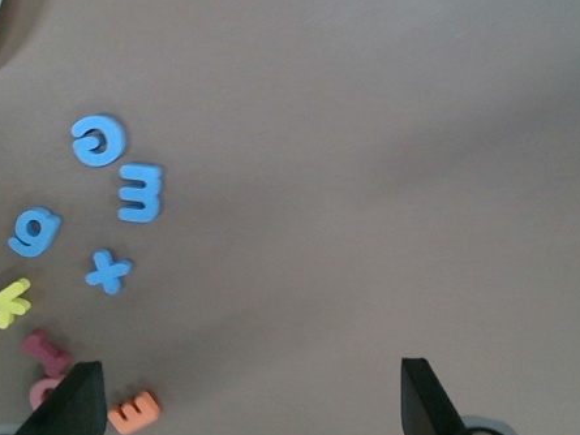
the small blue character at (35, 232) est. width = 2.6 cm.
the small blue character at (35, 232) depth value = 32.8 cm.
